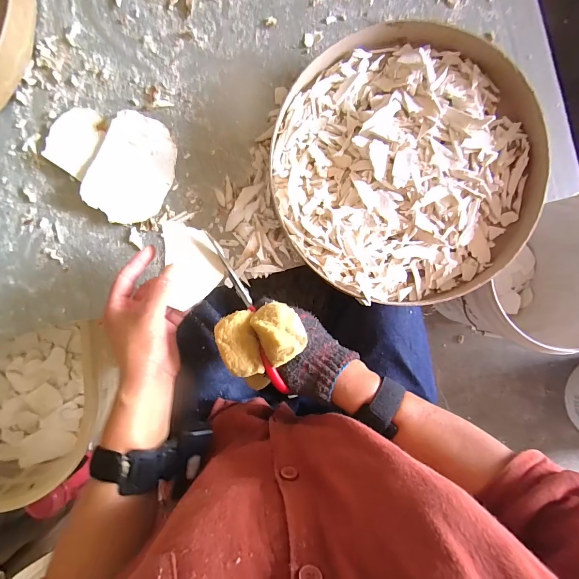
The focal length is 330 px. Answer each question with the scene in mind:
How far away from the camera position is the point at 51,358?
2.669ft

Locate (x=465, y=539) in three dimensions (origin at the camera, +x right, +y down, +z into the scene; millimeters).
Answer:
(90, 127, 168)

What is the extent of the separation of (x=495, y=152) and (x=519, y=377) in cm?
75.4

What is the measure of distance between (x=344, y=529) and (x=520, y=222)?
0.373 m

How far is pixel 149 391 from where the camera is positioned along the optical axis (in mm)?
297

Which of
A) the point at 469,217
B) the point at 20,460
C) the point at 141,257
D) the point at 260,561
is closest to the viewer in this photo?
the point at 260,561

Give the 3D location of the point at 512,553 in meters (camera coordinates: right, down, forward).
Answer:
(0.109, 0.130, 0.161)

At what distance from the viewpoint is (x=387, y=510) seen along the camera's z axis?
189mm

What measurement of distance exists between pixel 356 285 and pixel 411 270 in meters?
0.069

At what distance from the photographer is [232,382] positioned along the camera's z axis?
454 mm

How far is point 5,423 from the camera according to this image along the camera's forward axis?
32.02 inches

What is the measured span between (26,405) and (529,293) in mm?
1264

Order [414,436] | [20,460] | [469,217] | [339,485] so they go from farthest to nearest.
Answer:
[20,460] > [469,217] > [414,436] > [339,485]

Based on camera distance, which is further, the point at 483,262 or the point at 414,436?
the point at 483,262

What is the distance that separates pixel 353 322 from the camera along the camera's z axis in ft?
1.422

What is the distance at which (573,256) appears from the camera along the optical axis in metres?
0.685

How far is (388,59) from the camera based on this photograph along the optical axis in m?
0.384

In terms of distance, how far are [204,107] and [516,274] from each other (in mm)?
806

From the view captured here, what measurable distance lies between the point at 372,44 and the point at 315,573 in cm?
47.9

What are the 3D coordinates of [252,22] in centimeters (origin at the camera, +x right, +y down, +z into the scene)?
(-4.5, -32.6, 40.1)

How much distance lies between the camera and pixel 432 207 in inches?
14.92

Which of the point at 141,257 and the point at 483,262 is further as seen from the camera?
the point at 483,262

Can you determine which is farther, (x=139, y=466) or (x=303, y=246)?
(x=303, y=246)
